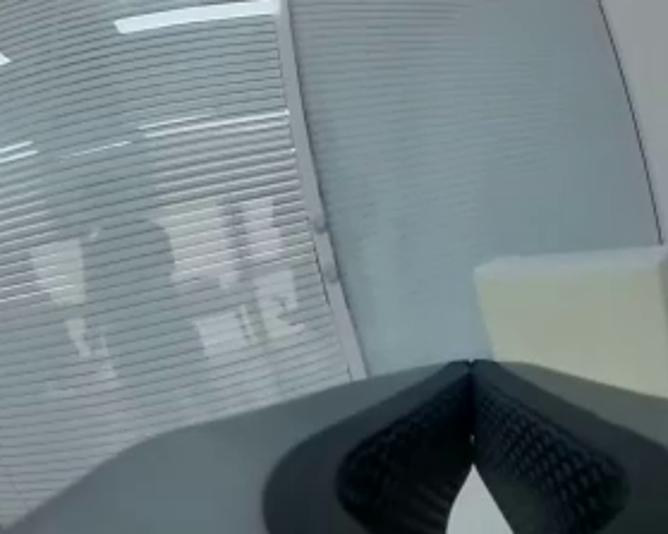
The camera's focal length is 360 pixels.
Operator: From the camera, how far is the surface at (372, 147)? No need to be exact.
Robot: 782 millimetres
Operator: Find the distance between the surface at (338, 44) and the camera. No need to be exact.
Robot: 757 millimetres
Operator: Compute the depth of the surface at (343, 341) in camera coordinates. No need to be exact.
Robot: 797 millimetres
Operator: How far does the surface at (240, 29) lie from the point of view of this shot? No need to be exact.
Robot: 725 millimetres
Operator: Does the surface at (211, 166) fall at a range of less than 500 millimetres from the camera?
Robot: no
